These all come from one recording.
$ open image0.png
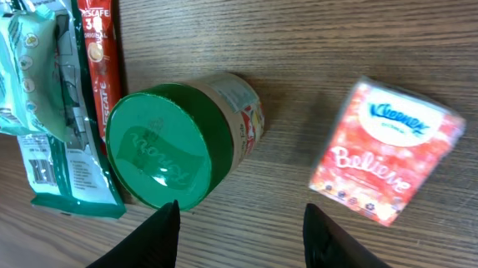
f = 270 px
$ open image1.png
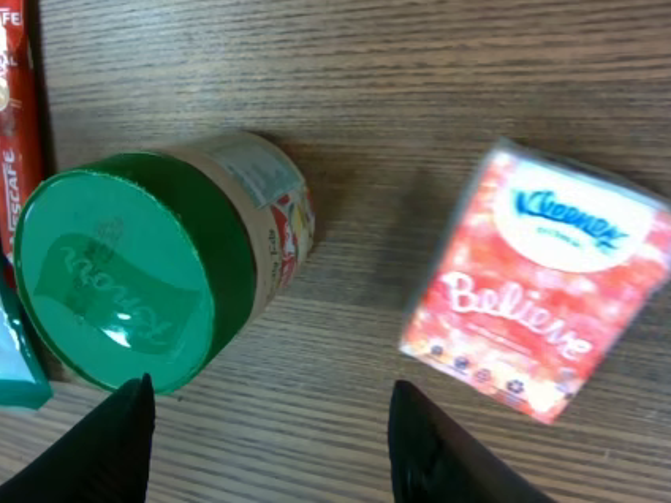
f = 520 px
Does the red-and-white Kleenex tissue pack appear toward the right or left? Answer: right
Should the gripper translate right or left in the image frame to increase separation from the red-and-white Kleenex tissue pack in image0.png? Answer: left
